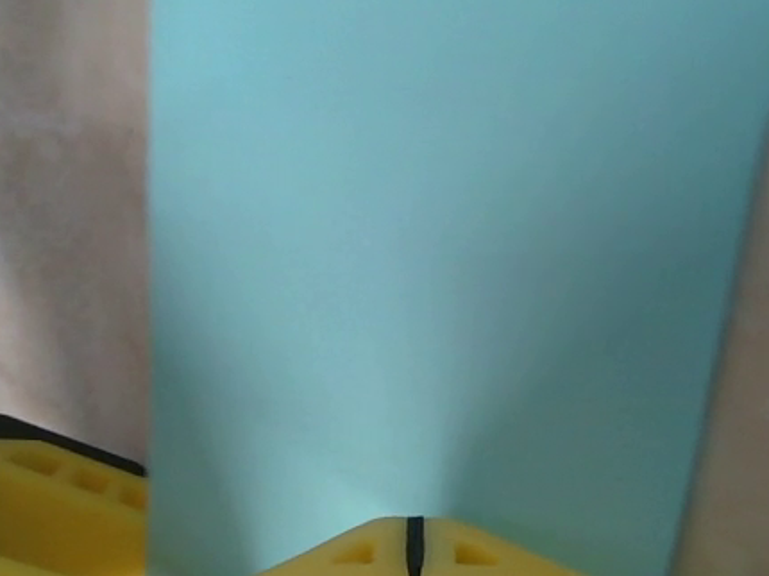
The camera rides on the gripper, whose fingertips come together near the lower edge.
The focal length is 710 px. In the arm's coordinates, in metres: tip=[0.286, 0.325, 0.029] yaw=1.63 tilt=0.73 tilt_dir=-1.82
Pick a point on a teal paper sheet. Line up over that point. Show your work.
Teal paper sheet: pixel (467, 86)
Spot straight below the gripper: (480, 511)
Gap right in the image: about -0.004 m
Gap up in the image: about 0.060 m
Image right, in the arm's axes = (cos(yaw), sin(yaw)) = (cos(1.63), sin(1.63)) = (-0.059, 0.998)
Image up, in the arm's axes = (-sin(yaw), cos(yaw)) = (-0.998, -0.059)
Move = gap right * image right + gap up * image up = -0.004 * (-0.059, 0.998) + 0.060 * (-0.998, -0.059) = (-0.060, -0.008) m
Goal = tip + move = (0.286, 0.325) + (-0.060, -0.008) = (0.226, 0.317) m
Length of the move = sqrt((-0.060)^2 + (-0.008)^2) = 0.061 m
Lined up already (within 0.02 m)? 0.061 >= 0.02, so no
